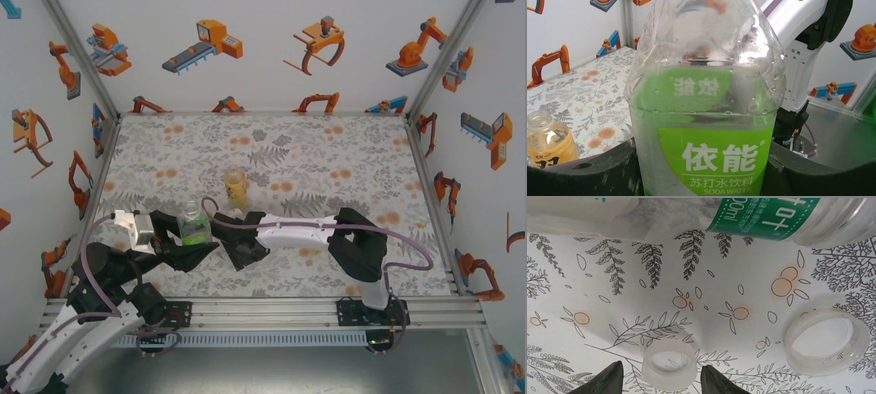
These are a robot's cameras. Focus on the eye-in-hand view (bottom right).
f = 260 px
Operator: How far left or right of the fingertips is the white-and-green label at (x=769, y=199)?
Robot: 3.1 cm to the right, more or less.
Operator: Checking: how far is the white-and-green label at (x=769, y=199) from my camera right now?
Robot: 7.3 cm or so.
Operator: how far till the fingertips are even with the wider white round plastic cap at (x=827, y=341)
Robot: 0.8 cm.
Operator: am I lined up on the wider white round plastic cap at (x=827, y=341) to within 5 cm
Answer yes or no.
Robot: No.
